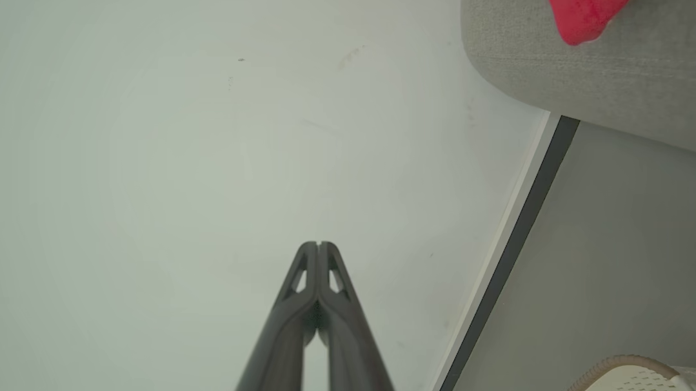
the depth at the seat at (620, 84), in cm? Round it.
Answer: It's 21 centimeters away.
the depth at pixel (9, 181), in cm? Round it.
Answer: It's 49 centimeters away.
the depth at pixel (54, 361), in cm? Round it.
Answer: It's 66 centimeters away.
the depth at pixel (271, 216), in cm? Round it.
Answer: It's 60 centimeters away.
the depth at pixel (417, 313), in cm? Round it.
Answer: It's 74 centimeters away.
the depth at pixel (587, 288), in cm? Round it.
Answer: It's 55 centimeters away.
